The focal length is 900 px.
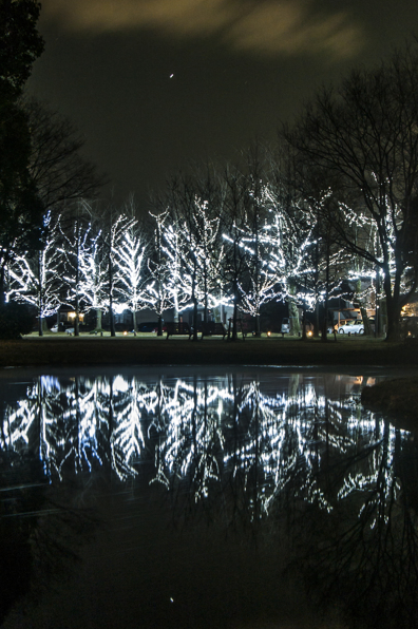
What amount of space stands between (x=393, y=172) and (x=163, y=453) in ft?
114

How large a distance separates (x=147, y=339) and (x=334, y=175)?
29.3m

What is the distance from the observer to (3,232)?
170 feet

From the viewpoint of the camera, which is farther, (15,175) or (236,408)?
(15,175)

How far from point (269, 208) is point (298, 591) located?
5757 cm

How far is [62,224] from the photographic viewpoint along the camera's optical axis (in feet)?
238

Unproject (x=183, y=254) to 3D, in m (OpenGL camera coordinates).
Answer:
(-2.00, 4.63, -70.69)

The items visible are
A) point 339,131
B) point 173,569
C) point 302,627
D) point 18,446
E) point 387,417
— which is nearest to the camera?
point 302,627

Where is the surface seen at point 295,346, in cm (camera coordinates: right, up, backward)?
(456, -170, -4761)

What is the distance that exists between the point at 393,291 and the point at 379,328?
20515mm

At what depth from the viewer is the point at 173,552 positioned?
22.1 ft

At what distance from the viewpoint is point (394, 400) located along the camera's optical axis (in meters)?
17.7

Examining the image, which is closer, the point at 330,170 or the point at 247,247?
the point at 330,170

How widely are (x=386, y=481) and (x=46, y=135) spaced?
5049 centimetres

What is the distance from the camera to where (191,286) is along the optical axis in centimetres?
7331

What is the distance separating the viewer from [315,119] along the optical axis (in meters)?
43.8

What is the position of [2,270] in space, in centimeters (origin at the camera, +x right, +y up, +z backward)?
(-1281, 270, -5683)

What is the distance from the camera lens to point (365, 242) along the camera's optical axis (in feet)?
184

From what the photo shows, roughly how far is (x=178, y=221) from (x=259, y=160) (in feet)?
34.8

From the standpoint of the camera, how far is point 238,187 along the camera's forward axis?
65357 millimetres

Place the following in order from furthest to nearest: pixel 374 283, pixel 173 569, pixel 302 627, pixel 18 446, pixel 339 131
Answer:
pixel 374 283, pixel 339 131, pixel 18 446, pixel 173 569, pixel 302 627

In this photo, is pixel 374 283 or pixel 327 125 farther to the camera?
pixel 374 283

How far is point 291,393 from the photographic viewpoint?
71.7ft
